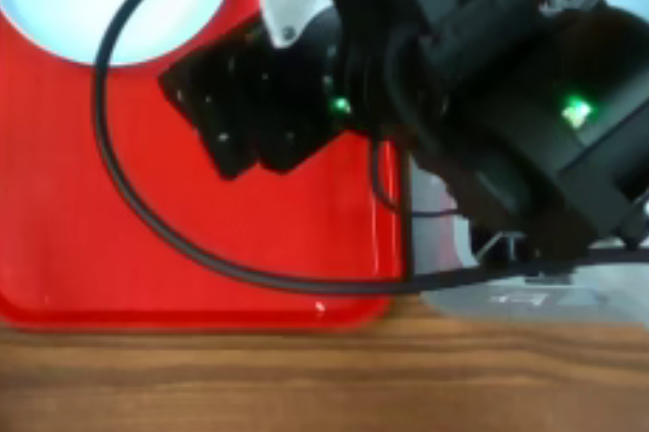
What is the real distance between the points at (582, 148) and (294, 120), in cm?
18.2
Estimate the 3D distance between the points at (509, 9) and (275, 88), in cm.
13.4
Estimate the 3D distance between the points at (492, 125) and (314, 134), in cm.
15.7
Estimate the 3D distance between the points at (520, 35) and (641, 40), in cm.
5.2
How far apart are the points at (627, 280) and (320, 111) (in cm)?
17.6
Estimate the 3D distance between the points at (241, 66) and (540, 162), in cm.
17.3
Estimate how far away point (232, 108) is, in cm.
60.4
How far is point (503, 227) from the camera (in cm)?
45.2
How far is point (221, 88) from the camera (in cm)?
60.0
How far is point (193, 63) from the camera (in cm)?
59.1
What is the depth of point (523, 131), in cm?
43.6
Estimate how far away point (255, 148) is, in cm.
62.1
